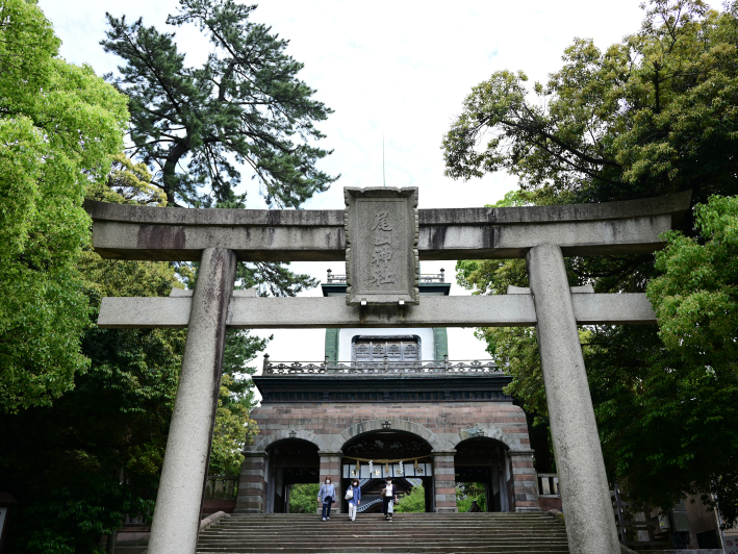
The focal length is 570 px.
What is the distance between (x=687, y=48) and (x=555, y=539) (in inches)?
421

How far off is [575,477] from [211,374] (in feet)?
17.3

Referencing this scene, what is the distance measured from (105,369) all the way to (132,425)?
83.5 inches

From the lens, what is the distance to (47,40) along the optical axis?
771 centimetres

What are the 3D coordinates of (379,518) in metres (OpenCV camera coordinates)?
(0.29, 6.51, 15.33)

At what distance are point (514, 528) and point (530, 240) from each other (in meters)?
8.24

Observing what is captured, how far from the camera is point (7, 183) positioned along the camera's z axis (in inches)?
260

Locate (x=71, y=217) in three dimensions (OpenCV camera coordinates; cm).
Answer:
(-406, -82, 783)

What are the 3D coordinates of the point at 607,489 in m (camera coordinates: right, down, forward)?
(3.17, 2.83, 7.46)

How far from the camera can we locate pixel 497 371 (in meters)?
20.2

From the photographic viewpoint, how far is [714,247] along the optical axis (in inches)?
287

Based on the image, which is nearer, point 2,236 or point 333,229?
point 2,236

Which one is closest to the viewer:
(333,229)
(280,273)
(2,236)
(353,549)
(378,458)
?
(2,236)

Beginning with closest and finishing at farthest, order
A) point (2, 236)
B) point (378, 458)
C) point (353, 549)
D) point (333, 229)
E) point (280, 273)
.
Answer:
point (2, 236)
point (333, 229)
point (353, 549)
point (280, 273)
point (378, 458)

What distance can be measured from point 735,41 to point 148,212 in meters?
10.5

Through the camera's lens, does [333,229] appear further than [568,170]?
No

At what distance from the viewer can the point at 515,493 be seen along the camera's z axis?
18.0 meters

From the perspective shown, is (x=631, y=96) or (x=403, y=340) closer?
(x=631, y=96)

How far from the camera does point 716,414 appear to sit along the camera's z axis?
350 inches

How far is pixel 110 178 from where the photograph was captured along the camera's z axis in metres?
15.7

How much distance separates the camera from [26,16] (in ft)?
24.2

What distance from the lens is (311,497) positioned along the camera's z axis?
36094 mm

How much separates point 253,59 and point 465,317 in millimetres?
15010
